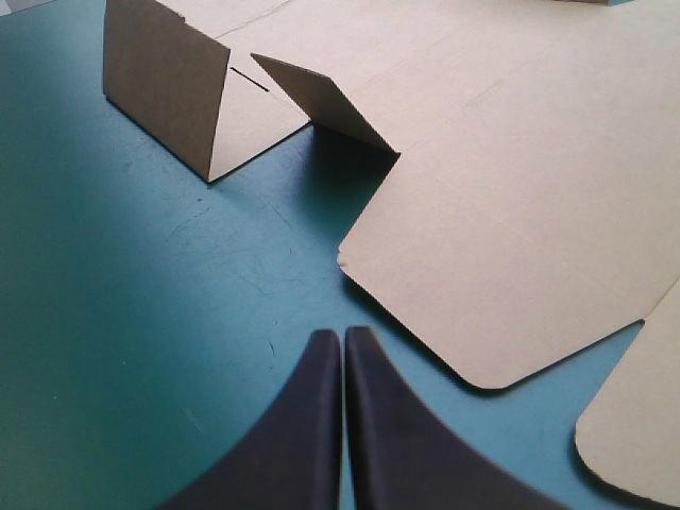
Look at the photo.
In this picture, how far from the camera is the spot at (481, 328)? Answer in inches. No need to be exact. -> 11 inches
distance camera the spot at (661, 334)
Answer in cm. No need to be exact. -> 28 centimeters
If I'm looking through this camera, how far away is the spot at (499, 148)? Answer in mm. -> 390 millimeters
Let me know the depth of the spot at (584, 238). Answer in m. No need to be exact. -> 0.33 meters
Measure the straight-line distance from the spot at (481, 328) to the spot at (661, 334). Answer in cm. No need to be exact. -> 9 centimeters
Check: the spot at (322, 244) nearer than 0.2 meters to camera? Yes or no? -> no
